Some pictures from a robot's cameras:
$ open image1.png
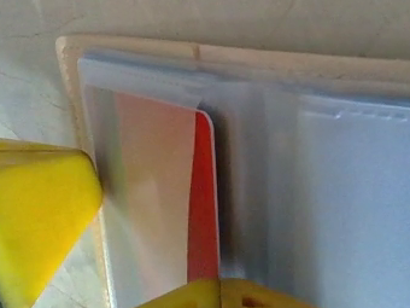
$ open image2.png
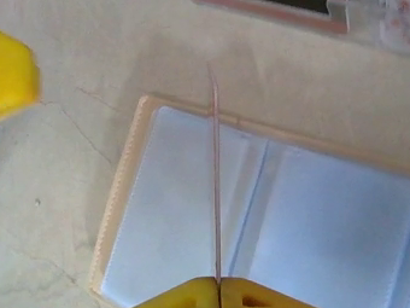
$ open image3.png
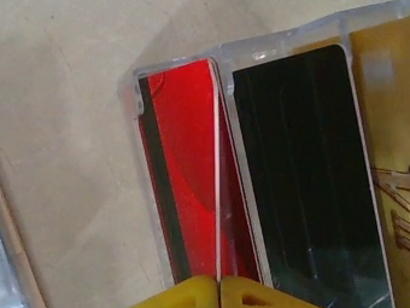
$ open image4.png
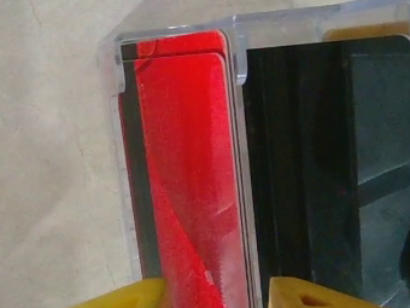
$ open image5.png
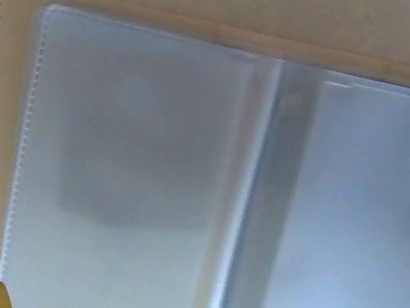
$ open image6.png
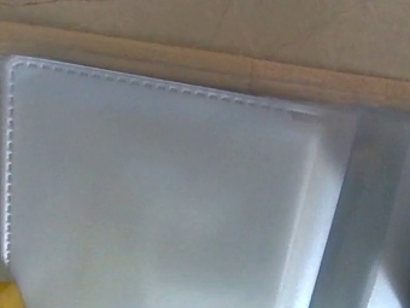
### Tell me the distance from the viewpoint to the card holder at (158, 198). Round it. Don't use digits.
Nine centimetres

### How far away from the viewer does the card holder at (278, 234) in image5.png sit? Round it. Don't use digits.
Twelve centimetres

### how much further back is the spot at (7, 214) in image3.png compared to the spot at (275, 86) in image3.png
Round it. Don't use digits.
Four centimetres

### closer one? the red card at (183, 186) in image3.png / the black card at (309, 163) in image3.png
The black card

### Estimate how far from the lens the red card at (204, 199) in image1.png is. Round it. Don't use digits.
Ten centimetres

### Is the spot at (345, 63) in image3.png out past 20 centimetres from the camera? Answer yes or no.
No

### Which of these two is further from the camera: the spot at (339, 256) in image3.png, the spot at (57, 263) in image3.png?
The spot at (57, 263) in image3.png

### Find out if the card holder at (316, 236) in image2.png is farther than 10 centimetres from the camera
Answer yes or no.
Yes

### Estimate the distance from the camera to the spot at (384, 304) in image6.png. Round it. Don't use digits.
Nine centimetres

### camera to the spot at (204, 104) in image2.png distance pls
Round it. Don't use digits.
Twenty-two centimetres

